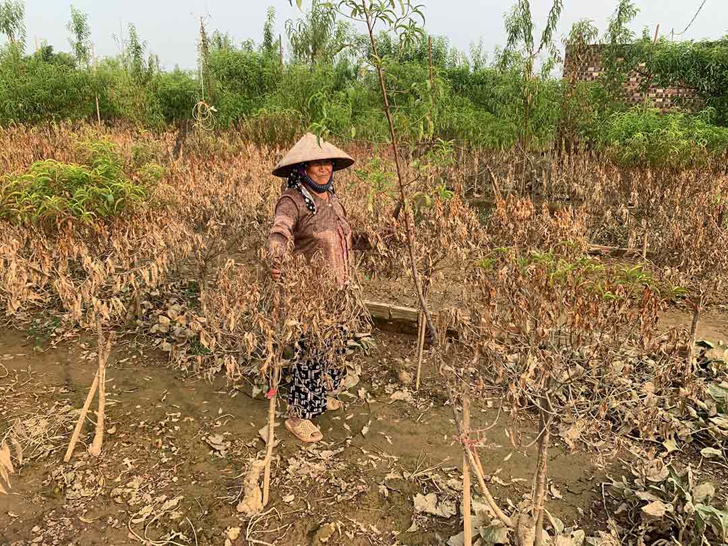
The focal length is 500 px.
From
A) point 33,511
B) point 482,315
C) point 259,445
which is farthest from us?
point 259,445

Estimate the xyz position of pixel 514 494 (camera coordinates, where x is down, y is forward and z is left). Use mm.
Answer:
(1125, 2551, -765)

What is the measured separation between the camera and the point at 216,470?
269cm

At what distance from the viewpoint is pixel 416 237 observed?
3.31 meters

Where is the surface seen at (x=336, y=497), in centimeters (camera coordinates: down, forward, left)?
(113, 252, 14)

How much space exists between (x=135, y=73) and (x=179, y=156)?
8.93m

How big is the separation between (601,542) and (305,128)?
7686mm

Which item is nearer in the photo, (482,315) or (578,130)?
(482,315)

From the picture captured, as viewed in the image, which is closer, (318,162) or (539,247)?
(318,162)

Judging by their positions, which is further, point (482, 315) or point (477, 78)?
point (477, 78)

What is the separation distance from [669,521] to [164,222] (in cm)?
317

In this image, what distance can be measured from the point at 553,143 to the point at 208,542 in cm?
849

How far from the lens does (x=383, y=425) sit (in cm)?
311

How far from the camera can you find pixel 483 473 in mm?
2707

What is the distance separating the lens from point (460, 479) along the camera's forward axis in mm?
2635

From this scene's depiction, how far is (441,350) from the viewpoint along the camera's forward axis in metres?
2.01

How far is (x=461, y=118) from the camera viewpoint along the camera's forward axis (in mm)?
11273

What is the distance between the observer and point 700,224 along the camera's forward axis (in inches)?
134

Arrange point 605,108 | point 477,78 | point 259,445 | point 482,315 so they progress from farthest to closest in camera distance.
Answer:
1. point 477,78
2. point 605,108
3. point 259,445
4. point 482,315

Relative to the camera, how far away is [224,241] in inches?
165

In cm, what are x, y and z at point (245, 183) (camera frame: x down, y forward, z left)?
(-92, 513, 121)

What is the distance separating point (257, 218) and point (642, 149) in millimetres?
5434

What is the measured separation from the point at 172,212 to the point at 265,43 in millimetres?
16837
